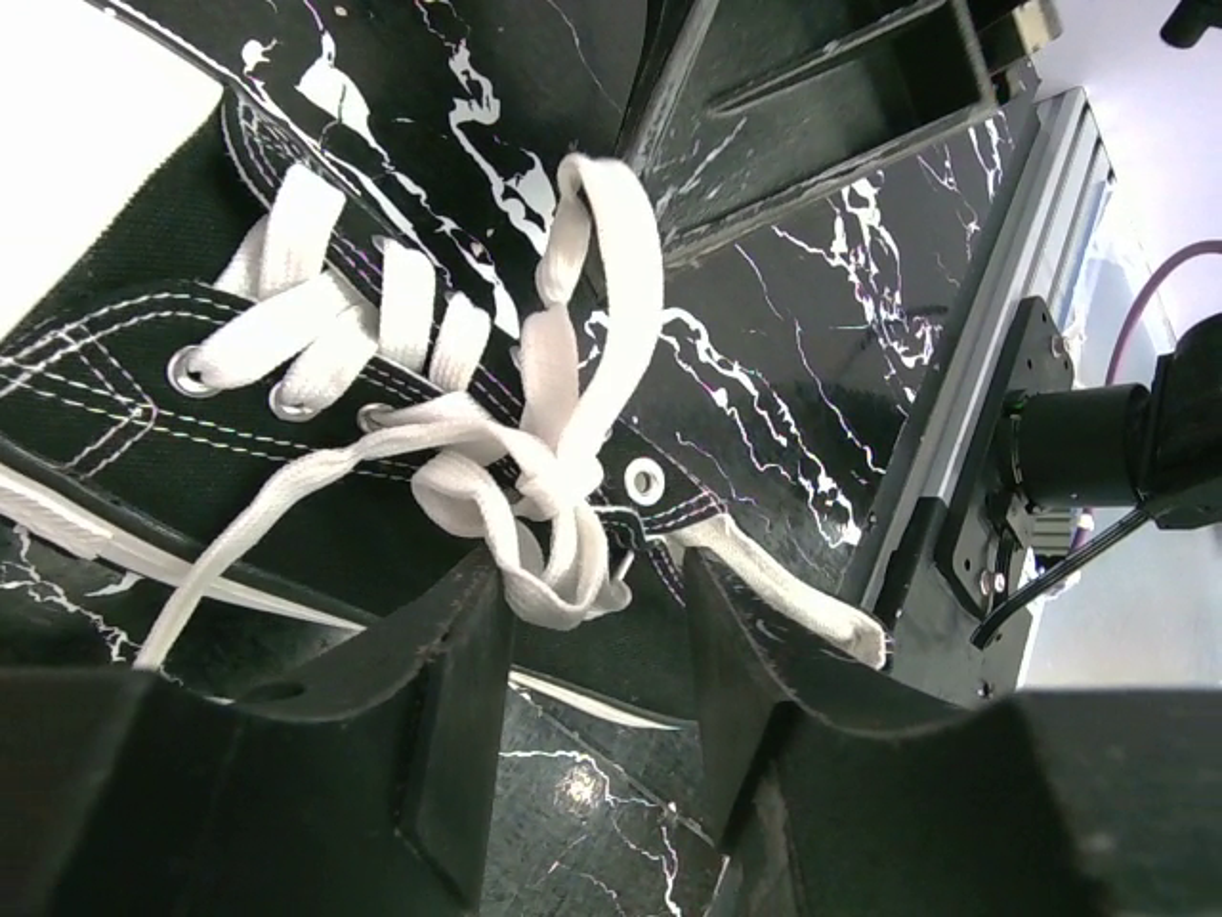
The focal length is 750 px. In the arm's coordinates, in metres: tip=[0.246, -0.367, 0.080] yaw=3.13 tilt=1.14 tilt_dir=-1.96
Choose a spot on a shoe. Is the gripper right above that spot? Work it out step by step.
Shoe: at (205, 377)
Going straight down, the gripper lands at: (604, 562)
Offset right in the picture ≈ -0.069 m
Offset up in the picture ≈ 0.030 m
Picture right, in the arm's axes = (cos(yaw), sin(yaw)) = (cos(3.13), sin(3.13)) = (-1.000, 0.012)
Picture up, in the arm's axes = (-sin(yaw), cos(yaw)) = (-0.012, -1.000)
Move = offset right * picture right + offset up * picture up = -0.069 * (-1.000, 0.012) + 0.030 * (-0.012, -1.000) = (0.069, -0.031) m
Target = tip + move = (0.246, -0.367) + (0.069, -0.031) = (0.315, -0.398) m
Length of the move = sqrt(0.069^2 + (-0.031)^2) = 0.076 m
Lined up (within 0.02 m)? 0.076 >= 0.02, so no
